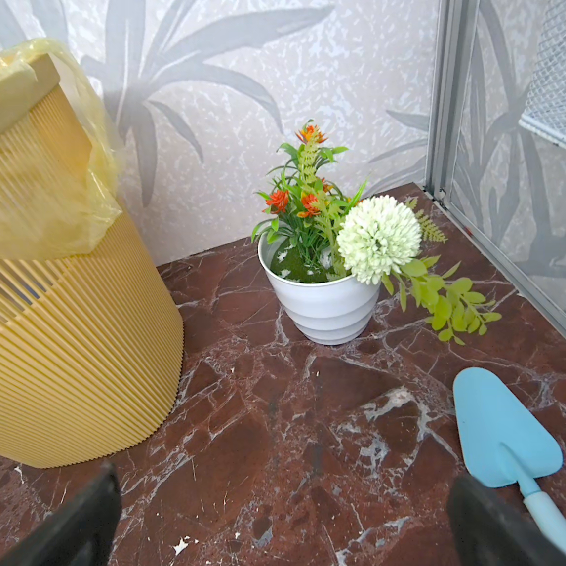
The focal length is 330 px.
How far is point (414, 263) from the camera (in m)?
0.258
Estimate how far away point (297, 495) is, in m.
0.297
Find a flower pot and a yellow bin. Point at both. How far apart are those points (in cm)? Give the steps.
Flower pot: at (329, 309), depth ≈ 32.1 cm
Yellow bin: at (0, 324), depth ≈ 21.5 cm
Offset in the image plane ≈ 22.8 cm
Depth offset = 32.1 - 21.5 = 10.6 cm
Distance = √(offset in the image plane² + depth offset²) = √(22.8² + 10.6²) = 25.1 cm
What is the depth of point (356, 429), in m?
0.321
